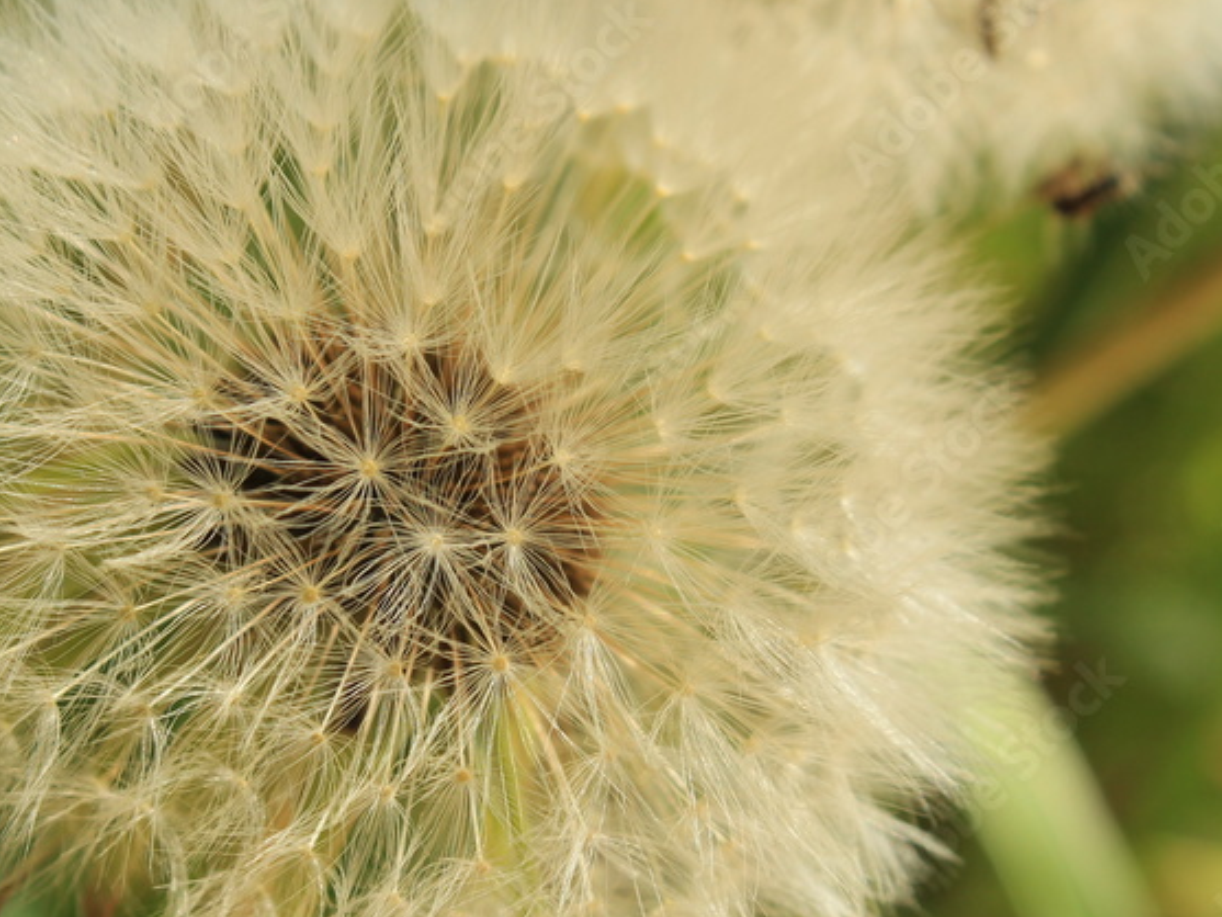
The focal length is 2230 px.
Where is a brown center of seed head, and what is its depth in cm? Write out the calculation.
Location: (402, 503)
Edges: (205, 415), (591, 586)
Size in pixels = sqrt((591 - 205)^2 + (586 - 415)^2) = 422 px
Physical size: about 1.4 cm
Depth = focal length * physical size / size in pixels = 2230 * 1.4 / 422 = 7.4 cm
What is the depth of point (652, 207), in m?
0.077
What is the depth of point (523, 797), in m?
0.072
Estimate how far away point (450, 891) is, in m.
0.070
